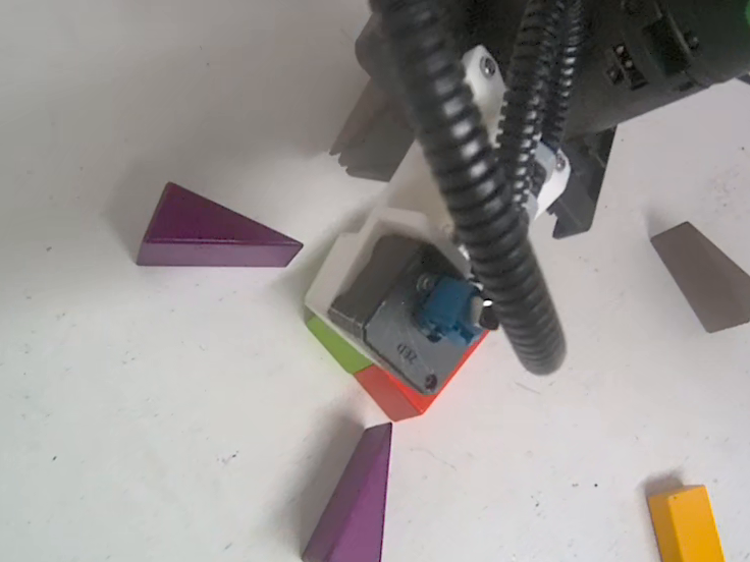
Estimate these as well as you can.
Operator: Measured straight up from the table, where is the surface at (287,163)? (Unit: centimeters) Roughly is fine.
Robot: 0 cm
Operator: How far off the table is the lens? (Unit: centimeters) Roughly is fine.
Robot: 29 cm
